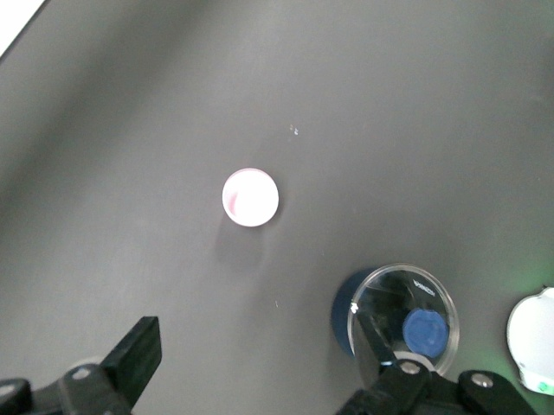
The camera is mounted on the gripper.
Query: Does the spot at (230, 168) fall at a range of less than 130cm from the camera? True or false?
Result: True.
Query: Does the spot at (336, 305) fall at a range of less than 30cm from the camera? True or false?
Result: False.
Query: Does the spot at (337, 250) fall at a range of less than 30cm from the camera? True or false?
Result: False.
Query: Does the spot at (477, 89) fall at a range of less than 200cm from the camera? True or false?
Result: True.
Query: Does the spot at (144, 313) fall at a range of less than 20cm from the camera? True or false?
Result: False.
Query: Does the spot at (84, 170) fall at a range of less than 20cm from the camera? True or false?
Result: False.
